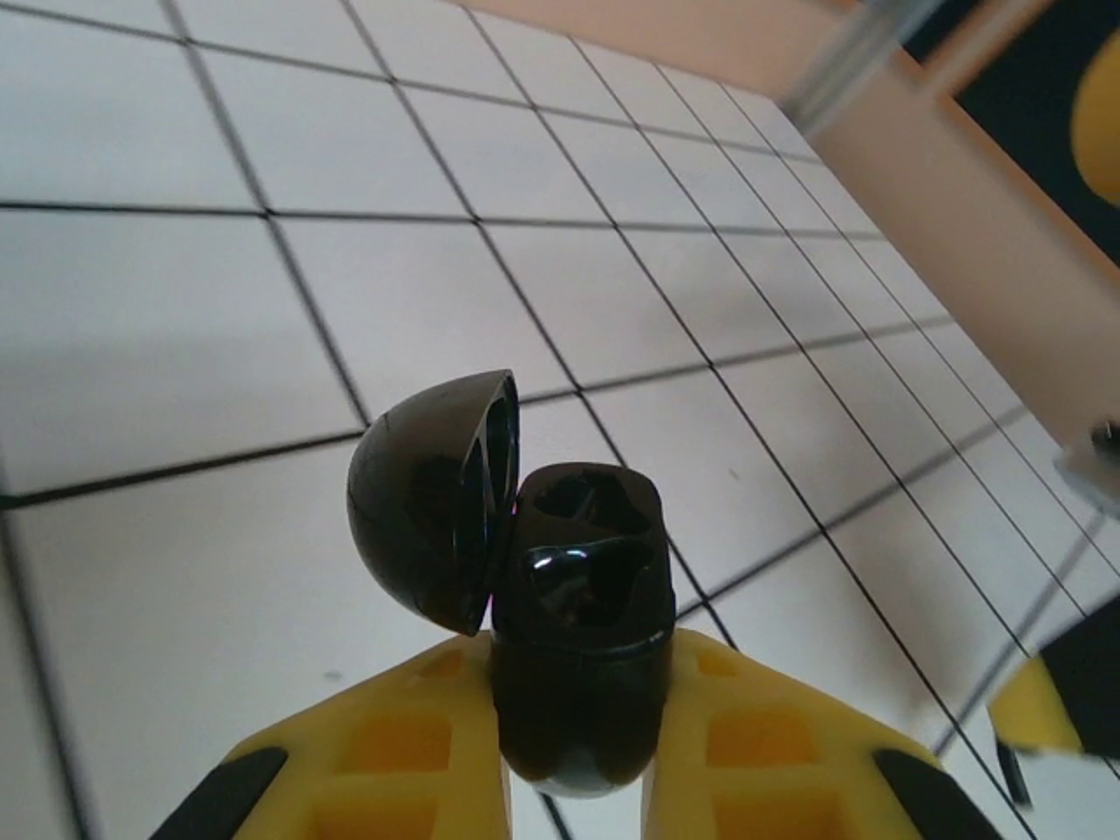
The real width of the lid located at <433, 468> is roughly 21 mm.
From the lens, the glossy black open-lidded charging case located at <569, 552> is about 80 mm away.
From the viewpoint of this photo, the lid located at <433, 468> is 73 mm away.
